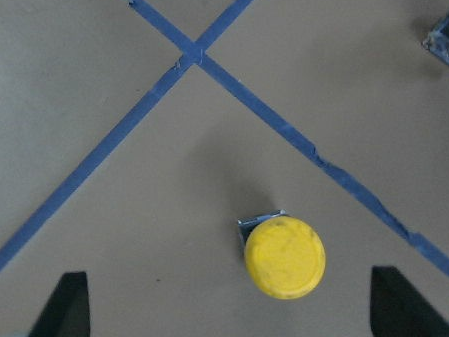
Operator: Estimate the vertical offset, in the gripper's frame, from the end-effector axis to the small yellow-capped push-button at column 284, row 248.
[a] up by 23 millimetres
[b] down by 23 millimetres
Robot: [b] down by 23 millimetres
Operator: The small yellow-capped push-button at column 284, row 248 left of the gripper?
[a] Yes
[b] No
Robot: [b] No
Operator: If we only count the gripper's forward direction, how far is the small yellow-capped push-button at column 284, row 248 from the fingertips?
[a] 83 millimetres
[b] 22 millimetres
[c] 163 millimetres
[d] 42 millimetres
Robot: [a] 83 millimetres
